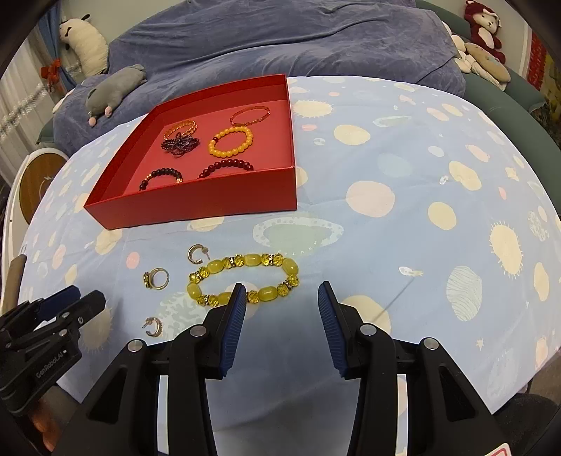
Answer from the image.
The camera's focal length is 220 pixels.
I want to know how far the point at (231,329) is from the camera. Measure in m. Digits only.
0.083
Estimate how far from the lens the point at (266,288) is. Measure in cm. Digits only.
15.2
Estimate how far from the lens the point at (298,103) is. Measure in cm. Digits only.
30.0
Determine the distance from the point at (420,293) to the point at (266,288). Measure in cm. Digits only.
11.8
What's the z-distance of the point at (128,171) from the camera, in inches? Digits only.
9.8
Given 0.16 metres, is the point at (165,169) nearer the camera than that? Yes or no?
No.
